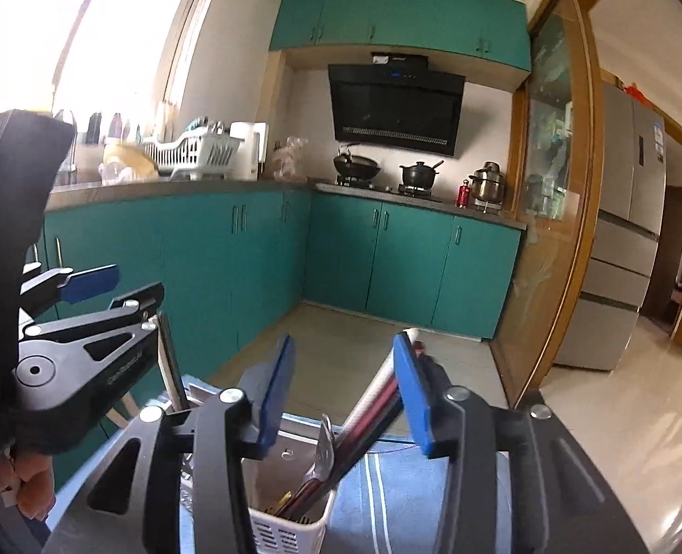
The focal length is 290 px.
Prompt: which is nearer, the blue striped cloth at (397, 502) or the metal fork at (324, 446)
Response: metal fork

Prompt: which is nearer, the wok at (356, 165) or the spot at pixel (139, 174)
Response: spot at pixel (139, 174)

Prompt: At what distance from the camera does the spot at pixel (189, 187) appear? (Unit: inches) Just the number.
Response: 28.8

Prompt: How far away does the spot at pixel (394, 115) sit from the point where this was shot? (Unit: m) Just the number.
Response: 1.706

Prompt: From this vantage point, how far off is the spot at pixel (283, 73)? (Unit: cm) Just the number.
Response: 173.3

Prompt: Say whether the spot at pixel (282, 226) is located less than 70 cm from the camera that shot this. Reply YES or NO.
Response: NO

